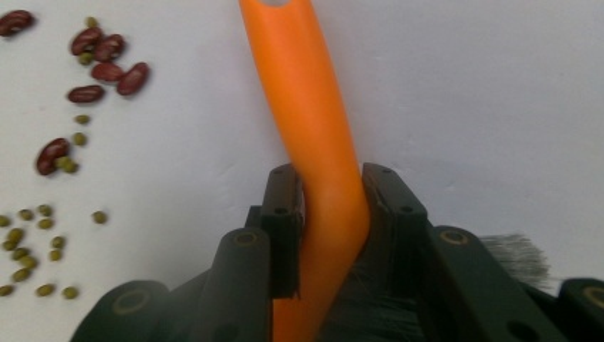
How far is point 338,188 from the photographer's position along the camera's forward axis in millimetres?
80

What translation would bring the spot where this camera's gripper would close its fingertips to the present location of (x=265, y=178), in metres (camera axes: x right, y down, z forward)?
(-0.022, -0.003, 0.005)

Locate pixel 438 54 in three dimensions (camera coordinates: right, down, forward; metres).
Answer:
(0.054, -0.045, 0.121)

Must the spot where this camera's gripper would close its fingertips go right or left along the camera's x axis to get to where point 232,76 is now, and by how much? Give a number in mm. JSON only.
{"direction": "left", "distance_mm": 37}

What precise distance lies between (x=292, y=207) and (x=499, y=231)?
81 millimetres

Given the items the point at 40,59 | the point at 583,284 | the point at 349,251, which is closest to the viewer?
the point at 583,284

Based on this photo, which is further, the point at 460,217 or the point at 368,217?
the point at 460,217

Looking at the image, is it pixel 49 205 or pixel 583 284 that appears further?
pixel 49 205

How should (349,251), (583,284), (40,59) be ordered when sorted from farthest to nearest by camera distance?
(40,59) > (349,251) > (583,284)

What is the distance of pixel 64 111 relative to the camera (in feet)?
0.427

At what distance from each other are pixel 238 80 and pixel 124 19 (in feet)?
0.202

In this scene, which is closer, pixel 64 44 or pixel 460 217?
pixel 460 217

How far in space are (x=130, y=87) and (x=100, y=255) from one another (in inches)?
2.66

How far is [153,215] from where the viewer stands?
11.9cm

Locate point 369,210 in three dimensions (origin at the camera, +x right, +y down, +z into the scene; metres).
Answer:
(0.018, 0.011, 0.082)

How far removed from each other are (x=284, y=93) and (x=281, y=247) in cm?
3.9

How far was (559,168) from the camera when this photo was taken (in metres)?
0.110

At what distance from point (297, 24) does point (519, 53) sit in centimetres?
9.3

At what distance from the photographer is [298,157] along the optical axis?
8.2 cm

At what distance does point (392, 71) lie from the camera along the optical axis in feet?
0.398

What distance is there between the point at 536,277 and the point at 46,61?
211 mm

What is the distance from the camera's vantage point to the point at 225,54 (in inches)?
5.06

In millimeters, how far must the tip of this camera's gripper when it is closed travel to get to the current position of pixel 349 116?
30

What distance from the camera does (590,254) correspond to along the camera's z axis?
0.340ft

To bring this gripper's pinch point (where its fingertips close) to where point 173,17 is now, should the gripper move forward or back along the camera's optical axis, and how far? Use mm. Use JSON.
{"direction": "forward", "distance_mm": 22}

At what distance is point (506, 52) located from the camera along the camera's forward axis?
119mm

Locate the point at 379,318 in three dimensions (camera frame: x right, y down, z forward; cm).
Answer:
(2.0, 3.7, 7.8)
